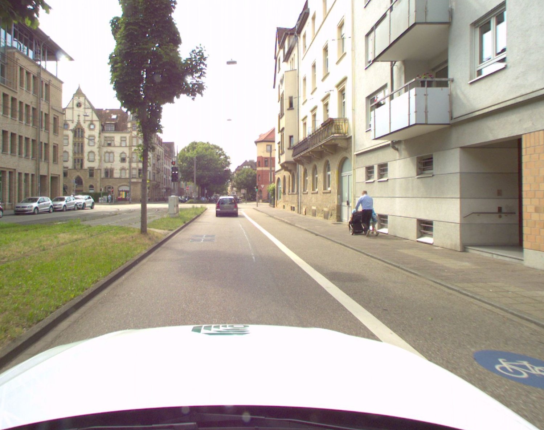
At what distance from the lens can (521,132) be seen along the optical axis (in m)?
8.50

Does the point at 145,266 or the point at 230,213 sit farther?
the point at 230,213

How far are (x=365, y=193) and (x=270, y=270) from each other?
7891 millimetres

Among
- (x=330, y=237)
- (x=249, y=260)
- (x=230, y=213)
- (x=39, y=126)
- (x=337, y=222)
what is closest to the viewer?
(x=249, y=260)

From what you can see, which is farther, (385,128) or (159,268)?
(385,128)

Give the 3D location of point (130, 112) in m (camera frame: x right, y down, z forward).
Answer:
(-5.21, -3.68, 11.94)

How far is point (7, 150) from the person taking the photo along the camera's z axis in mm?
27720

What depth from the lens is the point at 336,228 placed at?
56.6 ft

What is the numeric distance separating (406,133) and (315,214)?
46.1 feet

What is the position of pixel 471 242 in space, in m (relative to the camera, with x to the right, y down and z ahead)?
(5.23, 0.70, 10.63)

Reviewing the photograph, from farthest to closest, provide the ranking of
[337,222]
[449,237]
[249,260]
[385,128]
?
[337,222], [385,128], [449,237], [249,260]

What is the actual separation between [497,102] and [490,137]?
80cm

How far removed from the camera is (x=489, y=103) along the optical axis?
30.7 feet

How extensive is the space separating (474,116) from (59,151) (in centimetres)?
4133

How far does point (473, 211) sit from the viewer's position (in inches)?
418

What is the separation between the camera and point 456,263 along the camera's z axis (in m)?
8.86

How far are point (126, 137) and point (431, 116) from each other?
75042 mm

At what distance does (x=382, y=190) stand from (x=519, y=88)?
6978mm

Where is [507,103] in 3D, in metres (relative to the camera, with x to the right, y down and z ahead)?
(5.12, -2.49, 8.67)

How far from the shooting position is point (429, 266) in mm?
8495

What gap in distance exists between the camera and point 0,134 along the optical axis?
87.9 feet

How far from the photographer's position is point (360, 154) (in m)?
17.4

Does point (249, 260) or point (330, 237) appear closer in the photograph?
point (249, 260)
